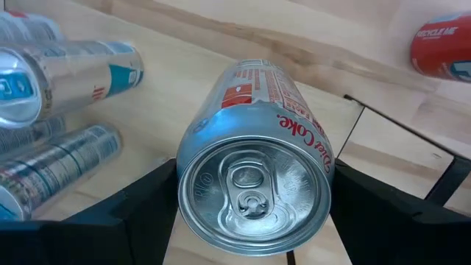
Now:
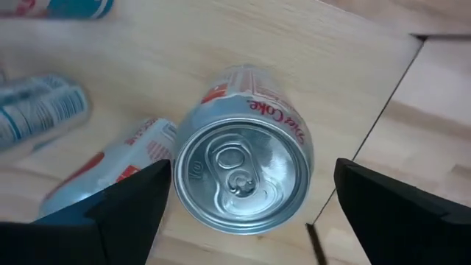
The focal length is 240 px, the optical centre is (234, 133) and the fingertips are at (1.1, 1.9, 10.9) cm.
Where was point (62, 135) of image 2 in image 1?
[102, 167]
